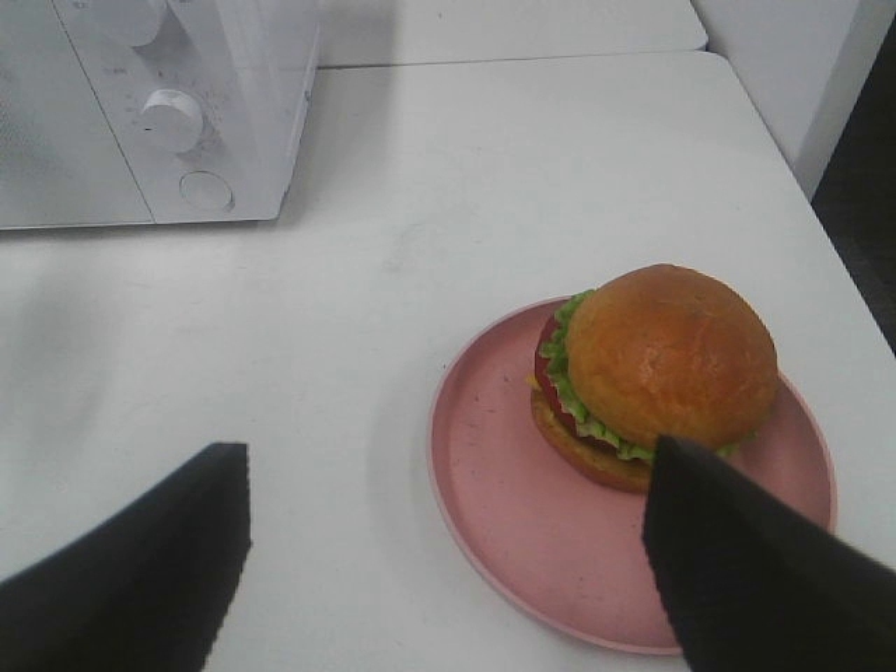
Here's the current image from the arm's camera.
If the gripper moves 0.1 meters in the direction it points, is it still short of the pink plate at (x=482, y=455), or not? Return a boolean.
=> true
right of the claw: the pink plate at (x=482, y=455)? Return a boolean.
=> true
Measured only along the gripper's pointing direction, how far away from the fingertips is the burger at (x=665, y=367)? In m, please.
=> 0.188 meters
